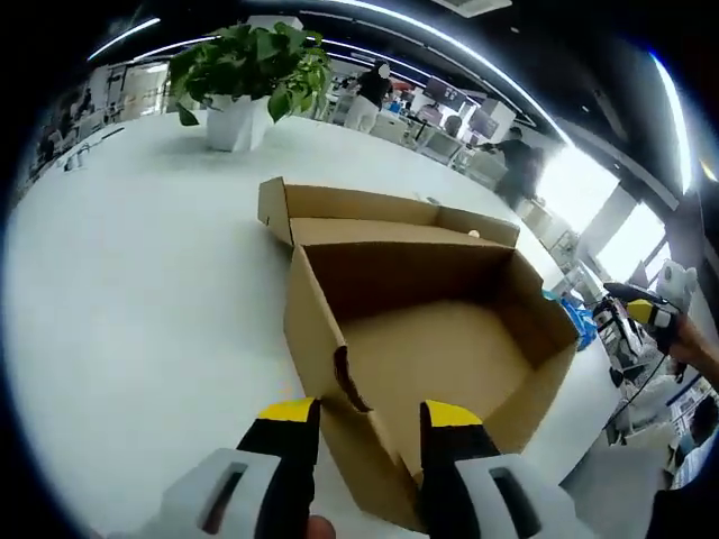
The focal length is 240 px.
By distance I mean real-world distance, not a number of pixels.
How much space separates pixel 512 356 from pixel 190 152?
68.1cm

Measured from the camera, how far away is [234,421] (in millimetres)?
124

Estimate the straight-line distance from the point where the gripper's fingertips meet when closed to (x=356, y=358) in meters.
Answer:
0.065

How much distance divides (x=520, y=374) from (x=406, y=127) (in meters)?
3.053

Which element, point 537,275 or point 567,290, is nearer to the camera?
point 537,275

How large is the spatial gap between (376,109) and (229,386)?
2.804 m

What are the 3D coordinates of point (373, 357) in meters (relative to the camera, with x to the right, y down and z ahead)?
(0.003, 0.055, 0.195)

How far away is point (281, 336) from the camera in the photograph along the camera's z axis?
18.1 cm

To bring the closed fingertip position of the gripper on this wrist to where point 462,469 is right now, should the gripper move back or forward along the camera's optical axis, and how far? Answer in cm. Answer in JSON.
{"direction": "back", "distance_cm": 7.3}

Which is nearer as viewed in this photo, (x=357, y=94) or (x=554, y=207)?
(x=357, y=94)

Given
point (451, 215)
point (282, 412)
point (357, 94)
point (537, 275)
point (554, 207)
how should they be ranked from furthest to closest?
point (554, 207), point (357, 94), point (451, 215), point (537, 275), point (282, 412)

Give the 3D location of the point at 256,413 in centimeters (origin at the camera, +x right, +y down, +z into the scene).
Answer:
(-7.9, 8.4, 13.5)

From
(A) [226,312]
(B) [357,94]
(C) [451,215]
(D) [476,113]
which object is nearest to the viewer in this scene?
(A) [226,312]

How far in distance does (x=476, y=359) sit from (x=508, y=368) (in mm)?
56

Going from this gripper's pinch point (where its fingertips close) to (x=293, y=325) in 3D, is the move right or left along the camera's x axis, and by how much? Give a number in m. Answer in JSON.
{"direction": "left", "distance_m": 0.048}

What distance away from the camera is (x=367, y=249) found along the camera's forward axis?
162 mm

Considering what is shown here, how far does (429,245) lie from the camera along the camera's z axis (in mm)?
193

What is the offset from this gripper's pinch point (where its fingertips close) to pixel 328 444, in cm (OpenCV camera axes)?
(-2.5, 4.9, 0.7)

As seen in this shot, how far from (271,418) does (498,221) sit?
1.158 ft

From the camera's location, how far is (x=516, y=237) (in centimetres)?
28.3

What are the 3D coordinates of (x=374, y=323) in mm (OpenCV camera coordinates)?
(4, 29, 219)

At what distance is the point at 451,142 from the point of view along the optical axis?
2.137m

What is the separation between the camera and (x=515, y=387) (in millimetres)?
225

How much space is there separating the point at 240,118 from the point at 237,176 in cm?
14.2

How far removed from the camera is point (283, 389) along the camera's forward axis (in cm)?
15.5

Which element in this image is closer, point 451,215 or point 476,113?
point 451,215

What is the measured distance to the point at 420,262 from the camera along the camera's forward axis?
207mm
